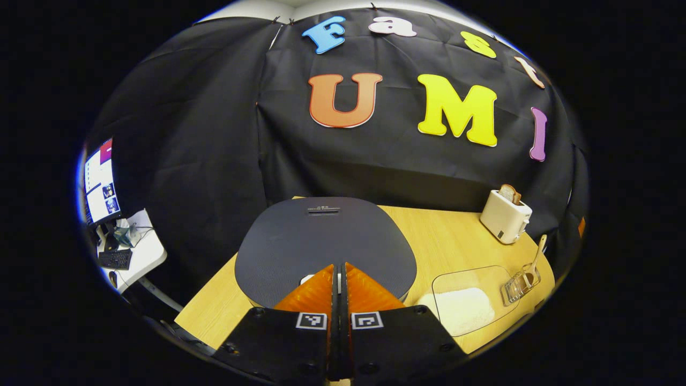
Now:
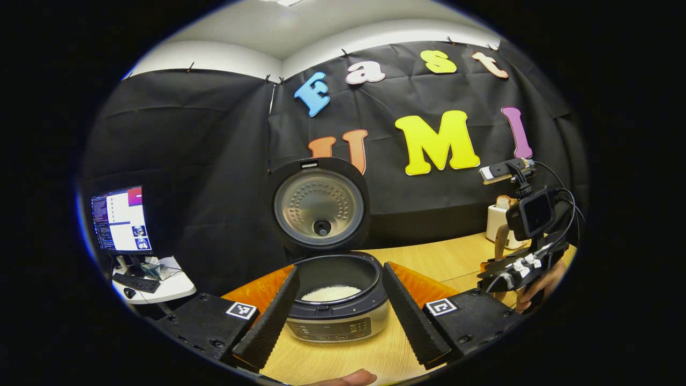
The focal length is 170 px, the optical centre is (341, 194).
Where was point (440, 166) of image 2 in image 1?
[457, 133]
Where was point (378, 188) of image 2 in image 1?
[382, 137]
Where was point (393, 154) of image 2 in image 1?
[408, 106]
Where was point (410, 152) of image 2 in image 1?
[428, 109]
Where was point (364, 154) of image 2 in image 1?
[374, 99]
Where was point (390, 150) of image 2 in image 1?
[406, 101]
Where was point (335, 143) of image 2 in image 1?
[341, 82]
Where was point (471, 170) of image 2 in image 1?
[486, 149]
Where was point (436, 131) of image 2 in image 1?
[461, 98]
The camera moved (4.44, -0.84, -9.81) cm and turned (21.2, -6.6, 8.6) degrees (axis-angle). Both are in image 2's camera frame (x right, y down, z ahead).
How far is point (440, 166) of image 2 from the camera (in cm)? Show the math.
Same point in image 1: (457, 133)
Lens distortion: too large to triangulate
Depth by eye ≈ 59.7 cm
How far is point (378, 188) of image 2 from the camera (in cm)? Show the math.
Same point in image 1: (382, 137)
Lens distortion: too large to triangulate
Depth by eye ≈ 73.0 cm
